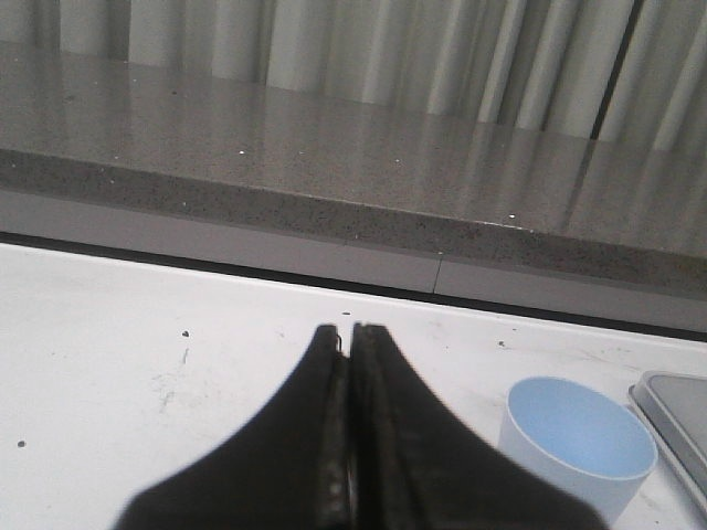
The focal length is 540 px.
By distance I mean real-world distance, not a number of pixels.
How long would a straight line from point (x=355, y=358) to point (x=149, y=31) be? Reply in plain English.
Point (x=355, y=358) and point (x=149, y=31) sit about 115.8 centimeters from each other.
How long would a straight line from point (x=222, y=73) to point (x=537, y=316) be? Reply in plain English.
Point (x=222, y=73) and point (x=537, y=316) sit about 83.1 centimeters from each other.
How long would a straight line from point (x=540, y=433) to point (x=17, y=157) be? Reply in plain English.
Point (x=540, y=433) and point (x=17, y=157) sit about 50.3 centimeters from each other.
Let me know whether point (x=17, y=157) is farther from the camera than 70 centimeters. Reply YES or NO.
NO
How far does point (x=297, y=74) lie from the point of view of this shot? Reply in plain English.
From where the picture was taken, point (x=297, y=74) is about 111.7 centimeters away.
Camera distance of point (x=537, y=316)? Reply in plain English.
Seen from the camera, point (x=537, y=316) lies at a depth of 57.6 centimeters.
